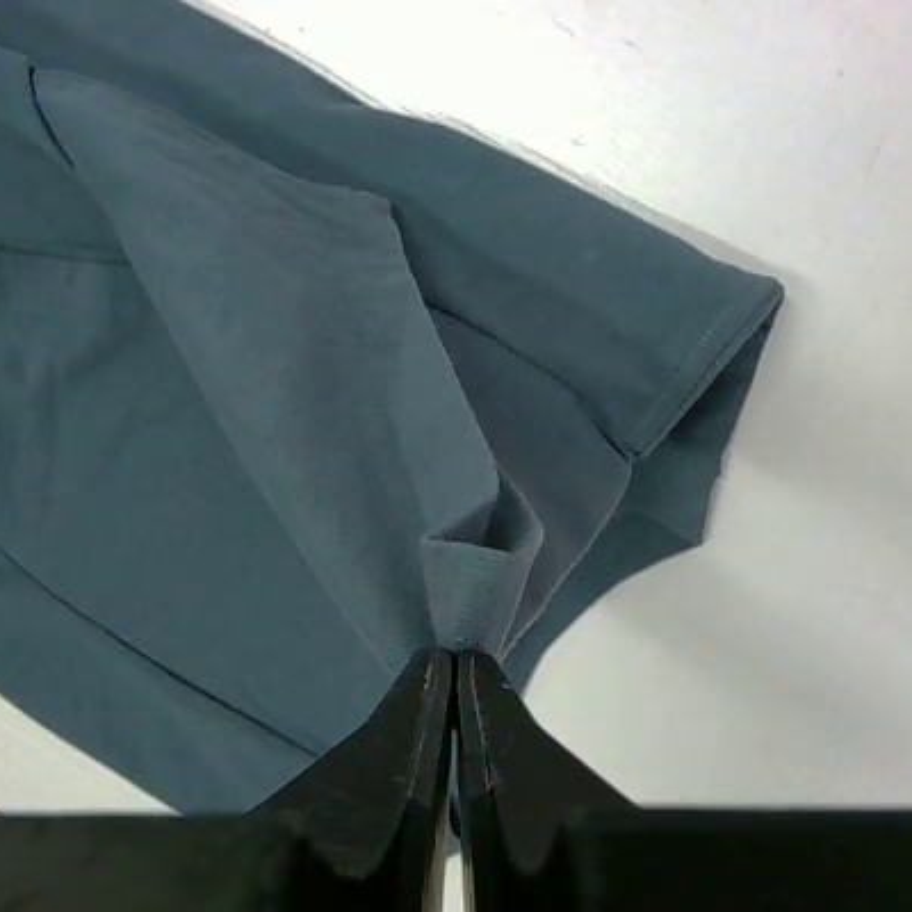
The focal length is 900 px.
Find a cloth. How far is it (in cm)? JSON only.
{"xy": [443, 422], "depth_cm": 22.1}
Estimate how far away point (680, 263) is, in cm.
29.3
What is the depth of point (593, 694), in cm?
34.5
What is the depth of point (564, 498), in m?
0.308
